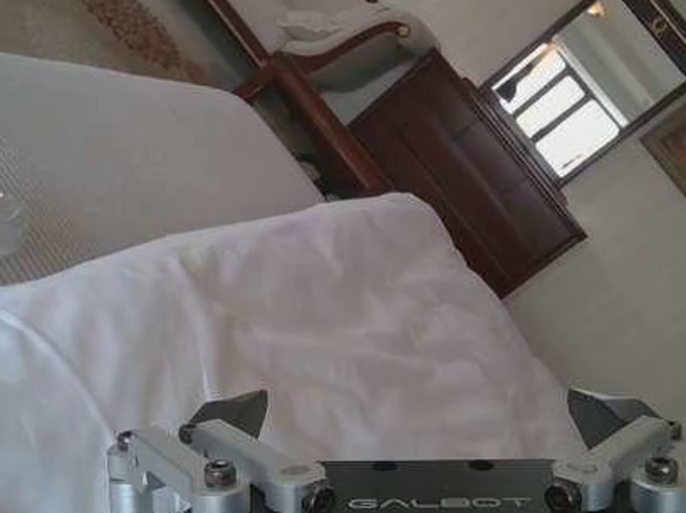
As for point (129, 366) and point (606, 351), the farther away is point (606, 351).
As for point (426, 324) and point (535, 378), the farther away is point (535, 378).
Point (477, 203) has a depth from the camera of 3.2 meters.
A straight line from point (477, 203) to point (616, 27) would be 1.2 meters long.
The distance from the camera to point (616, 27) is 3.3 meters.
